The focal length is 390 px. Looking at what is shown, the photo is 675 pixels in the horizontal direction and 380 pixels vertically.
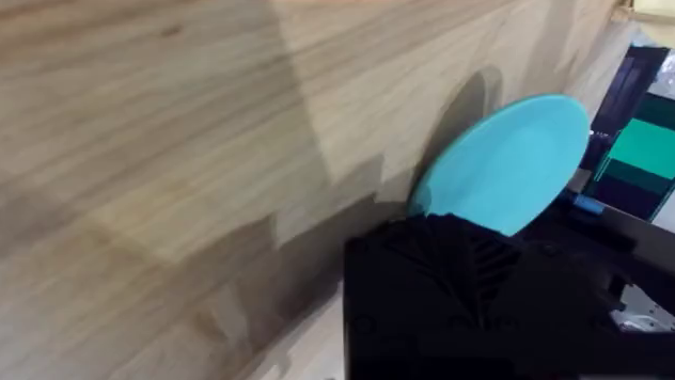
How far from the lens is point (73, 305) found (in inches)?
3.02

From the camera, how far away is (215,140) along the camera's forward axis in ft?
0.283

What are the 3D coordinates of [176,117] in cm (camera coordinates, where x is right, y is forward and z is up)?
(-3.2, 7.6, 1.4)

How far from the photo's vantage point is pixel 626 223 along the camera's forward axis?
2.080 meters

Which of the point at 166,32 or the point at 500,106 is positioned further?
the point at 500,106

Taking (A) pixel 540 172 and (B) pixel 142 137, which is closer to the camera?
(B) pixel 142 137

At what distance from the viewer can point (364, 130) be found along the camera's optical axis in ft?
0.440

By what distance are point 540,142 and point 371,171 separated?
10.7 cm

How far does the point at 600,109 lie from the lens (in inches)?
67.98

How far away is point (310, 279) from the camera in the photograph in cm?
15.1

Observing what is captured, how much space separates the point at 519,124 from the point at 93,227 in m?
0.182

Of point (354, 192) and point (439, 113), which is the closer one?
point (354, 192)

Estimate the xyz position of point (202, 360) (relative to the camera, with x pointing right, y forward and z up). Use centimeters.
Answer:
(-4.2, 11.9, -5.2)

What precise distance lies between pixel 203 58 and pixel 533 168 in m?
0.190

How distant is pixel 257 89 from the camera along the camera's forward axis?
89 millimetres

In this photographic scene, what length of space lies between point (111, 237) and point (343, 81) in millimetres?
72

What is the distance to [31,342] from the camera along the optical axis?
0.240ft
